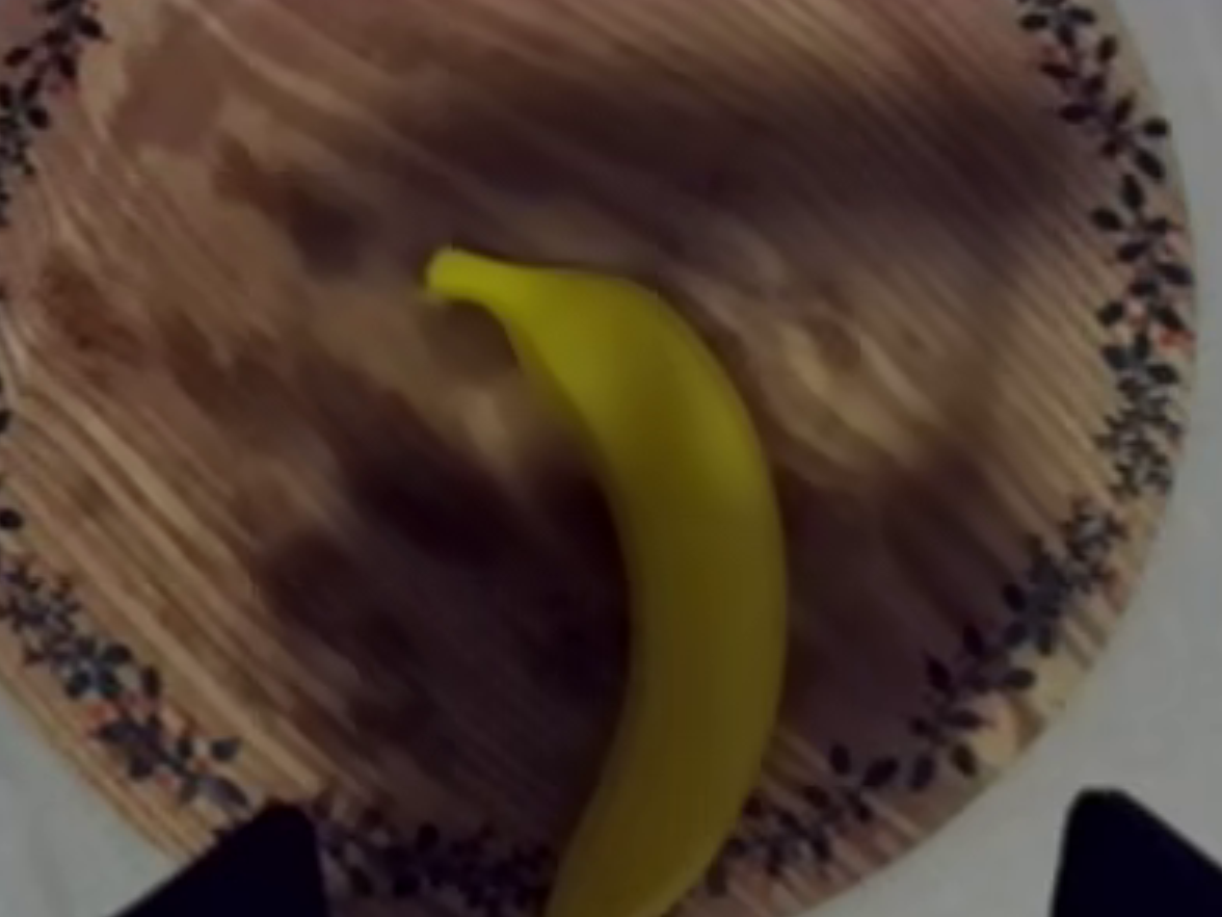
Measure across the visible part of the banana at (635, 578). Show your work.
Physical size ≈ 12.6 cm
Endpoints: (580, 273), (691, 887)
Size in pixels = sqrt((691 - 580)^2 + (887 - 273)^2) = 624 px
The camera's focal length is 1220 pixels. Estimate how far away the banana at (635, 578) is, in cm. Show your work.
Depth = focal length * physical size / size in pixels = 1220 * 12.6 / 624 = 24.6 cm
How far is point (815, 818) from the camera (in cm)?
26.4
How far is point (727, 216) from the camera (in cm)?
25.7
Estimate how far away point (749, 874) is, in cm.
26.2
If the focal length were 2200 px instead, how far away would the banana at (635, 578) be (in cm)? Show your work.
Depth = focal length * physical size / size in pixels = 2200 * 12.6 / 624 = 44.4 cm
